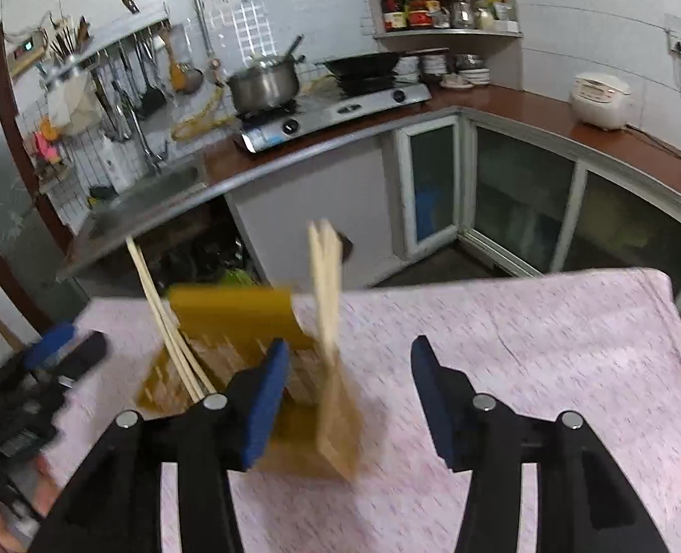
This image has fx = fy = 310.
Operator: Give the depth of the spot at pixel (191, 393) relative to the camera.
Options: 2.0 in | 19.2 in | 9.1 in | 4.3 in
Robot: 9.1 in
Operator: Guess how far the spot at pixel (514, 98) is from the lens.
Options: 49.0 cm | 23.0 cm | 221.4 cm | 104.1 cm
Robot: 104.1 cm
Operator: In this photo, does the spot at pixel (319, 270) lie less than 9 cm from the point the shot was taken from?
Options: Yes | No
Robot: No
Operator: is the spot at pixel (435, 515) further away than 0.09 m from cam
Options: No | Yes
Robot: Yes
